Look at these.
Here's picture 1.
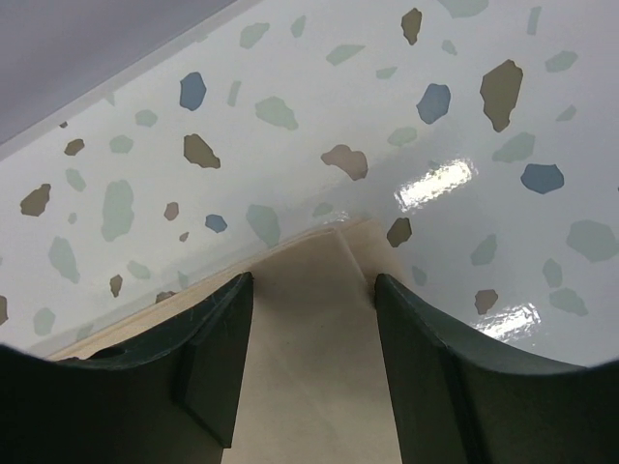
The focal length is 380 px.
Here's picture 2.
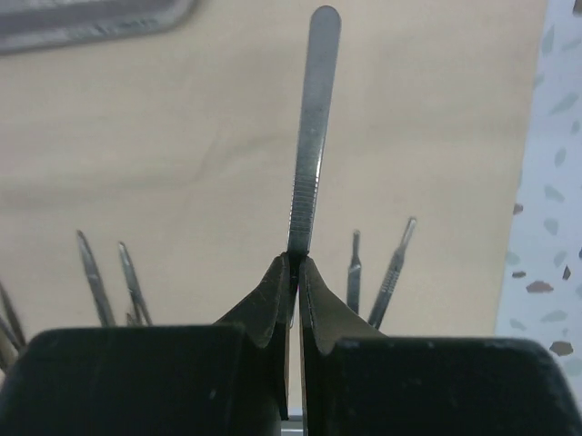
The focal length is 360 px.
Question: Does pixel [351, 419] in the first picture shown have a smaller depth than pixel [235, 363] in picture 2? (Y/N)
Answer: N.

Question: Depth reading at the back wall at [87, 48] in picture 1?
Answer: 6.0 inches.

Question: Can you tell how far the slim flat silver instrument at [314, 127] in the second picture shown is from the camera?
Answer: 4.8 inches.

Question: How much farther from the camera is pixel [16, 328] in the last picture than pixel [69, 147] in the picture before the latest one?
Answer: 6.4 inches.

